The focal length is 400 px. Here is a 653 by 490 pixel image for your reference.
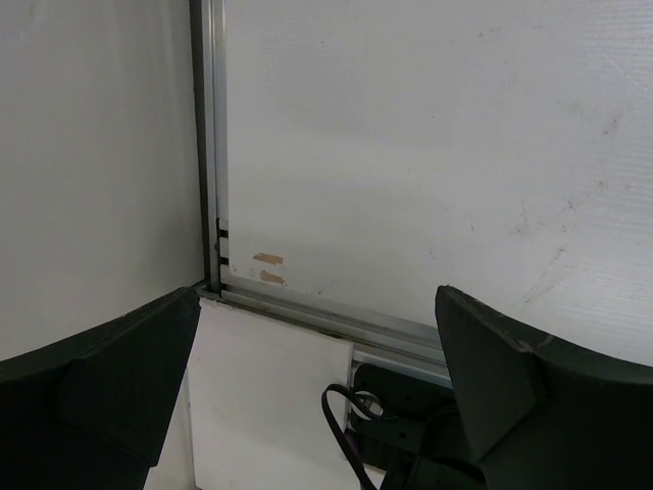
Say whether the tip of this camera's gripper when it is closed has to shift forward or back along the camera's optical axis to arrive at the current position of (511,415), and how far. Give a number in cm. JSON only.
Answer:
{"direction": "back", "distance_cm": 6.1}

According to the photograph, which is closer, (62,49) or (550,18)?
(550,18)

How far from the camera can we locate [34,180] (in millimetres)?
290

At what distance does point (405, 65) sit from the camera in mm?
271

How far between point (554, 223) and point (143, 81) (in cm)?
36.0

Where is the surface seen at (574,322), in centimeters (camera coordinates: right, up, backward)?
(16.9, -4.9, -27.2)

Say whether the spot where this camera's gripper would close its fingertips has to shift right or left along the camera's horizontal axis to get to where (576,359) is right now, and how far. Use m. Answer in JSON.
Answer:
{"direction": "right", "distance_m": 0.054}

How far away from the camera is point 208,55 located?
360mm

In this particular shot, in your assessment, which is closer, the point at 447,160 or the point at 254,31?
the point at 447,160

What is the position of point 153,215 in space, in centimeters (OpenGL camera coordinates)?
(-17.7, 3.5, -40.0)

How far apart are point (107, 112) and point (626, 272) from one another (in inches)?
16.04

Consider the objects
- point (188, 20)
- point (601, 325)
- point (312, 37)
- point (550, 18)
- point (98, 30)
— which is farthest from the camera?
point (188, 20)

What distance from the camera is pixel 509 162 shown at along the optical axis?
0.261 meters

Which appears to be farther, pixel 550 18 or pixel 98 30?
pixel 98 30

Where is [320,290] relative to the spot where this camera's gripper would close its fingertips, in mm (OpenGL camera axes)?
(-2, -19, -202)

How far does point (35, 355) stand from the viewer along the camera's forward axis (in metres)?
0.084

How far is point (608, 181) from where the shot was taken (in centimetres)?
24.1

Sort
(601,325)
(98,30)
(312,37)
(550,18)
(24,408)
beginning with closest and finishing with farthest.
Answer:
(24,408)
(550,18)
(601,325)
(312,37)
(98,30)

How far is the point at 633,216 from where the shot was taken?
0.241 meters

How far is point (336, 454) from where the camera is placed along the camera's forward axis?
39.2 centimetres

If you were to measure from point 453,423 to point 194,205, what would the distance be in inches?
13.41

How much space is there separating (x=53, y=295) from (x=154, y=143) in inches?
6.47

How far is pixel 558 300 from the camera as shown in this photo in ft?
0.893

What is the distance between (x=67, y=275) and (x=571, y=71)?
392 mm

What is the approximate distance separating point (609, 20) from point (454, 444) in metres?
0.279

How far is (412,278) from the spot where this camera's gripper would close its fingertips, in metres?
0.177

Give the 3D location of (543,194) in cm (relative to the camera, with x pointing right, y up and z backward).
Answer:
(13.9, 3.7, -25.8)
